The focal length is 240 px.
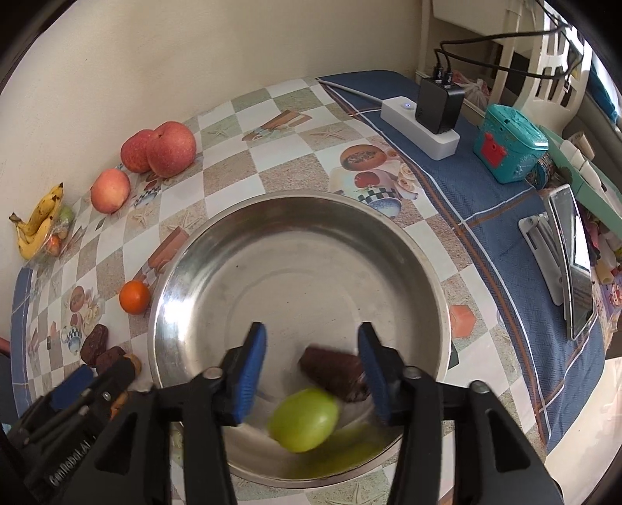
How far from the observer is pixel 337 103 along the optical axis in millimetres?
302

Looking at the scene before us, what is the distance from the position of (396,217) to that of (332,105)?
0.224 m

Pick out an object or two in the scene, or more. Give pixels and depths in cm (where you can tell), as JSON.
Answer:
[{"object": "teal box", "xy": [509, 144]}, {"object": "green fruit", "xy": [303, 420], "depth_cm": 12.6}, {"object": "steel bowl", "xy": [218, 249], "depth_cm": 20.3}, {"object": "black charger", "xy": [428, 121], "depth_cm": 21.7}, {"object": "dark red date", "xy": [334, 373], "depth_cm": 14.5}, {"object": "stand", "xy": [546, 264]}]

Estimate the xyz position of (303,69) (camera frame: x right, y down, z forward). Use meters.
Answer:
(-0.012, -0.374, 0.337)

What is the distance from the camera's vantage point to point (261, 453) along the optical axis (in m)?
0.133

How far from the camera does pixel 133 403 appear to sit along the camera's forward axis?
0.177ft

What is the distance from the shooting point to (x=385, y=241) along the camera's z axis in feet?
0.591

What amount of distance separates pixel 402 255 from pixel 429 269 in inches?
0.93

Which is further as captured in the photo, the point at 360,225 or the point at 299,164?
the point at 299,164

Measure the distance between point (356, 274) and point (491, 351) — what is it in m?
0.142

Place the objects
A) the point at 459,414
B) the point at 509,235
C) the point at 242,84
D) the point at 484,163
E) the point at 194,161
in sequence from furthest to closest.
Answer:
the point at 242,84
the point at 194,161
the point at 484,163
the point at 509,235
the point at 459,414

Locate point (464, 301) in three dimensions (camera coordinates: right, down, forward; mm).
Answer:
(132, 29, 172)

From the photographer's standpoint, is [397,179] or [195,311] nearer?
[195,311]

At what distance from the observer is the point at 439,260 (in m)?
0.189

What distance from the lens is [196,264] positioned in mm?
195

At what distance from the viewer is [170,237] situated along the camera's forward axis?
228mm

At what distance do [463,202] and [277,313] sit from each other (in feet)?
0.687

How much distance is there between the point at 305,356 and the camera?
6.46 inches
